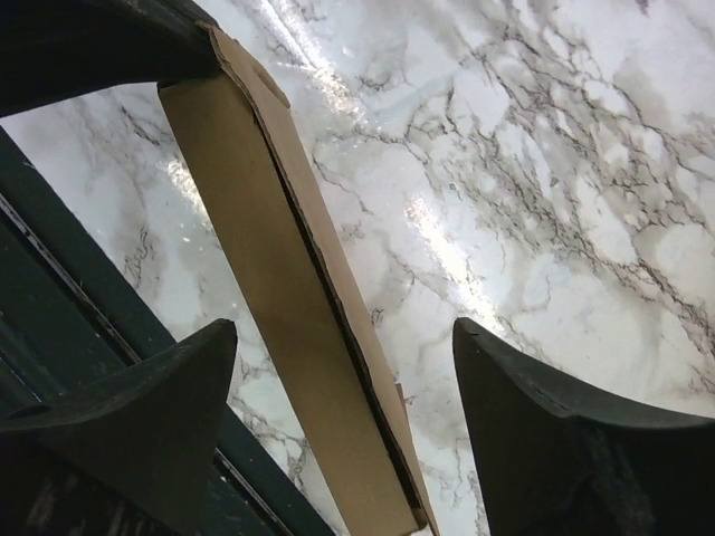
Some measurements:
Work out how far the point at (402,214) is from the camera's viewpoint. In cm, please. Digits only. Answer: 29.2
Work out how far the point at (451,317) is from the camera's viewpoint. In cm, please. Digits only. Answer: 31.0
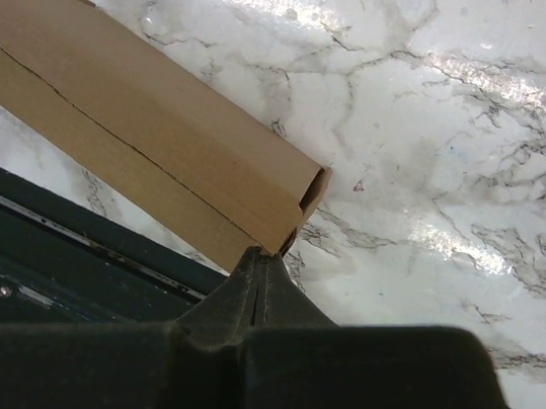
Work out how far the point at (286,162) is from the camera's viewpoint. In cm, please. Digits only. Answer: 22.8
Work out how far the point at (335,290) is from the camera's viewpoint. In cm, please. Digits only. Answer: 29.9
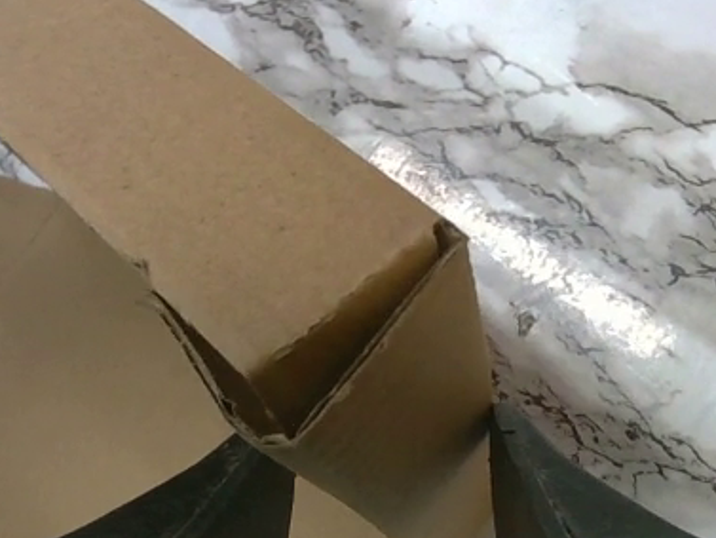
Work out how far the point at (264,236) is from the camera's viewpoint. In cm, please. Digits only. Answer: 9.3
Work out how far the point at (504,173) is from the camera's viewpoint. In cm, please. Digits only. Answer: 22.0
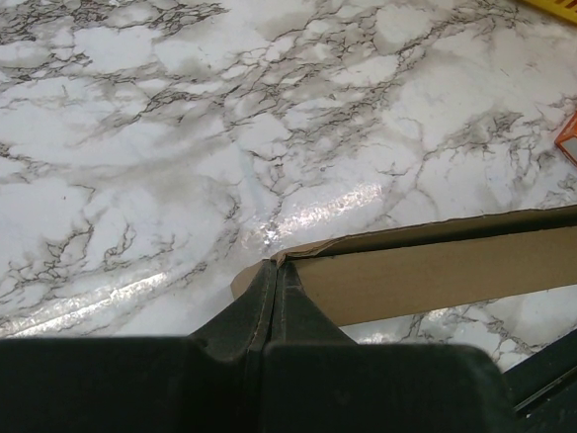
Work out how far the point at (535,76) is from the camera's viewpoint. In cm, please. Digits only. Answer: 41.0
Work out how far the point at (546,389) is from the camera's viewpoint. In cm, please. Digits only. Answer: 32.5
